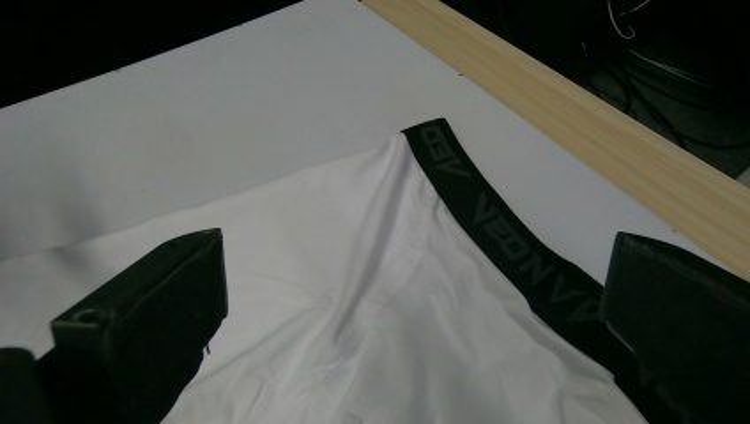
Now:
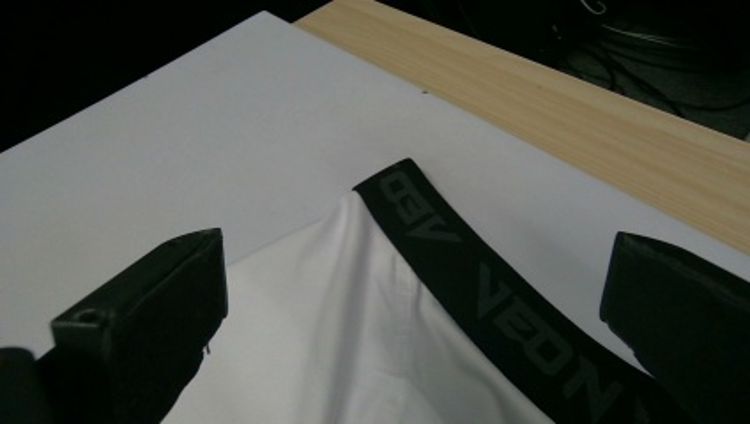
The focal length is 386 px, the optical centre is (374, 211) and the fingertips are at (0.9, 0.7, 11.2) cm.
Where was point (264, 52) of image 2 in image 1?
[338, 21]
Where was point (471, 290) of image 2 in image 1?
[472, 208]
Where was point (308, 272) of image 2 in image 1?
[363, 180]
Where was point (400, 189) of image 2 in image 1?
[434, 137]
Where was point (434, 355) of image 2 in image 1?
[442, 239]
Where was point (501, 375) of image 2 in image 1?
[483, 256]
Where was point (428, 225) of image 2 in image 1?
[450, 163]
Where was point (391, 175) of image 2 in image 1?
[429, 127]
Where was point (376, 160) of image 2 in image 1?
[414, 116]
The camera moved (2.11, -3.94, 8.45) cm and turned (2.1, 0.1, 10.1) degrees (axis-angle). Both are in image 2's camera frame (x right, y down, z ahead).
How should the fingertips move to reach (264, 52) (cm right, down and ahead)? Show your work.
Same point in image 1: (338, 21)
Lens distortion: small
With the camera's turn undone = (338, 21) rotated by (-2.1, -0.1, -10.1) degrees = (307, 47)
Shift in x = 307 − 264 = 43 px
Pixels from centre = 307 − 374 = -67 px
Depth = (focal length × move right − pixels from centre × move ahead) ÷ shift = (386 × 2.11 − (-67) × 8.45) ÷ 43 = (814.46 − (-566.15)) ÷ 43 = 1380.61 ÷ 43 = 32.1 cm
Right of the camera ≈ -9.2 cm
Down from the camera ≈ -13.4 cm
From the fingertips = (right, down, depth) − fingertips = (-9.2, -13.4, 32.1) − (0.9, 0.7, 11.2) = (-10.1, -14.1, 20.9) cm
Between the fingers? no
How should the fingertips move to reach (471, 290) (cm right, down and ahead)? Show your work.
Same point in image 1: (472, 208)
Lens distortion: small
With the camera's turn undone = (472, 208) rotated by (-2.1, -0.1, -10.1) degrees = (470, 205)
Shift in y = 205 − 290 = -85 px
Pixels from centre = 205 − 211 = -6 px
Depth = (focal length × move down − pixels from centre × move ahead) ÷ shift = (386 × (-3.94) − (-6) × 8.45) ÷ (-85) = (-1520.84 − (-50.7)) ÷ (-85) = -1470.14 ÷ (-85) = 17.3 cm
Right of the camera = (x − centre x) × depth ÷ focal length = (471 − 374) × 17.3 ÷ 386 = 4.3 cm
Down from the camera = (y − centre y) × depth ÷ focal length = (290 − 211) × 17.3 ÷ 386 = 3.5 cm
From the fingertips = (right, down, depth) − fingertips = (4.3, 3.5, 17.3) − (0.9, 0.7, 11.2) = (3.4, 2.8, 6.1) cm
Between the fingers? no
